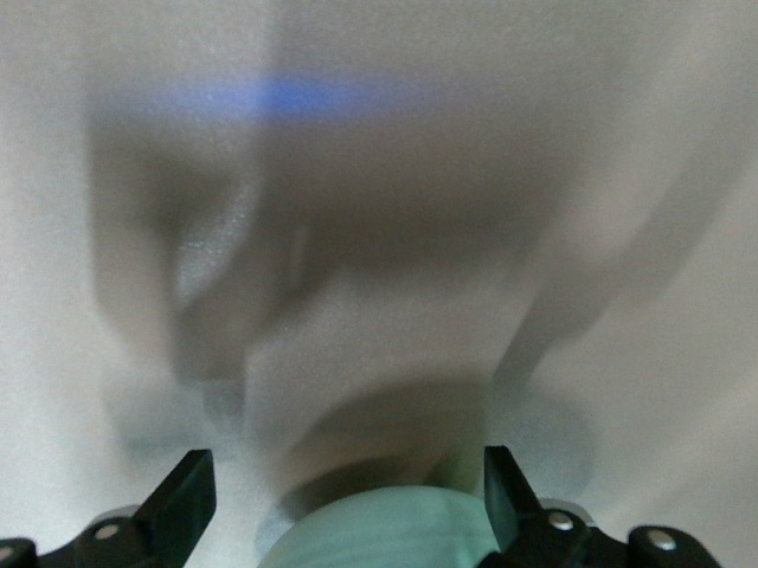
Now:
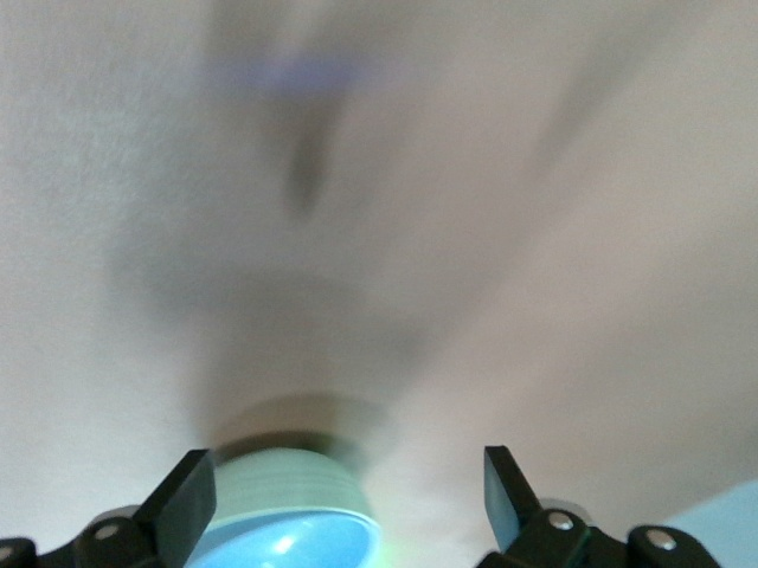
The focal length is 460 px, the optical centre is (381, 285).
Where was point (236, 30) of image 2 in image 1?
out of view
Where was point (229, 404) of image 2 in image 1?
[305, 410]
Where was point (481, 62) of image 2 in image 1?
out of view
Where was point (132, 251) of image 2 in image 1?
[31, 18]
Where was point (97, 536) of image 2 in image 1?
on the gripper
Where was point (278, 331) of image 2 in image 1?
[379, 237]
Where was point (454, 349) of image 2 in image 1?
[730, 264]
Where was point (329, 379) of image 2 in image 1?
[483, 348]
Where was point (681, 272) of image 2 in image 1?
out of view
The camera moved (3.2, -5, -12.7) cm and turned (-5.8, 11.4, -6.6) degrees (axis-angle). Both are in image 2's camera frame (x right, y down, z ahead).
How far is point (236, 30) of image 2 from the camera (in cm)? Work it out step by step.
In image 1: out of view, so can't triangulate
Depth by eye ≈ 14.3 cm
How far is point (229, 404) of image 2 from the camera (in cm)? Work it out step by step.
In image 1: (305, 410)
Lens distortion: small
With the camera's turn undone = (305, 410) rotated by (5.8, -11.4, 6.6) degrees = (197, 352)
Shift in y = 352 - 404 = -52 px
Pixels from centre = 352 - 285 = 67 px
Depth = (focal length × move down - pixels from centre × move ahead) / shift = (460 × (-5) - 67 × (-12.7)) / (-52) = (-2300 - (-850.9)) / (-52) = -1449.1 / (-52) = 27.9 cm
